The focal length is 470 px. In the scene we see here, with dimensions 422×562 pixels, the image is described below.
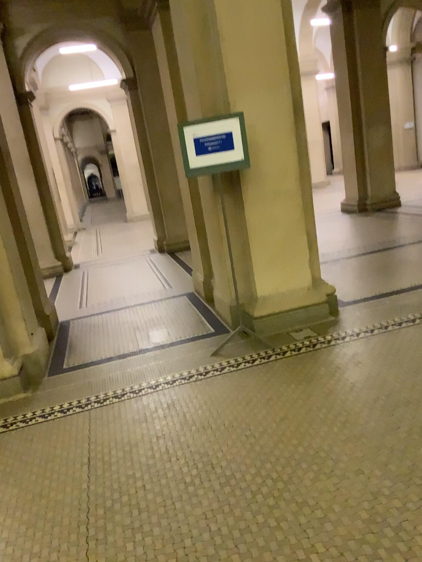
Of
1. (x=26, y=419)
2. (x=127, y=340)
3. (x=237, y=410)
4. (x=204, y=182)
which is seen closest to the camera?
(x=237, y=410)

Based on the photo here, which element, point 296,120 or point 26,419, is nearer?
point 26,419

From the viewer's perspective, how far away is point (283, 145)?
381 cm

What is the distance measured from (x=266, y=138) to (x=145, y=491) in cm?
273

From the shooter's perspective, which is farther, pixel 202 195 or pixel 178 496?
pixel 202 195

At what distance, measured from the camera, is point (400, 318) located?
3.78 metres

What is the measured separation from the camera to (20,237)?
438 centimetres

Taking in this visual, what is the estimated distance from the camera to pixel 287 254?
4039 millimetres

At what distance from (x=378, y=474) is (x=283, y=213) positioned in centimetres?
233

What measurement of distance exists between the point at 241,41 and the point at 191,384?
2.62m

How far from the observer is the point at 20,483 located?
2.46 m

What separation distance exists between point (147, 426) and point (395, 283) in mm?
2983

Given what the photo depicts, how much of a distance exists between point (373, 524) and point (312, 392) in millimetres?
1090

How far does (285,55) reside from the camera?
383 centimetres

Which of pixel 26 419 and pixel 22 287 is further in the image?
pixel 22 287

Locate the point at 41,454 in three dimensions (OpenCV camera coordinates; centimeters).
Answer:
(-97, 104, 269)

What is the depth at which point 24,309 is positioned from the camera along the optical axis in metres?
3.90

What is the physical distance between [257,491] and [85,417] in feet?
4.55

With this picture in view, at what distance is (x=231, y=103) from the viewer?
12.3ft

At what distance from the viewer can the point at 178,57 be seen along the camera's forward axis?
3998mm

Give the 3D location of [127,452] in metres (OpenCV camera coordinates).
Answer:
(-0.46, 0.98, 2.57)

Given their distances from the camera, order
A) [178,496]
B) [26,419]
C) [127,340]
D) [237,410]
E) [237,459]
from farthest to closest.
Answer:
[127,340] → [26,419] → [237,410] → [237,459] → [178,496]

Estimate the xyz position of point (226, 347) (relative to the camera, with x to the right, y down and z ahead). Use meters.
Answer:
(0.14, 0.59, 3.83)
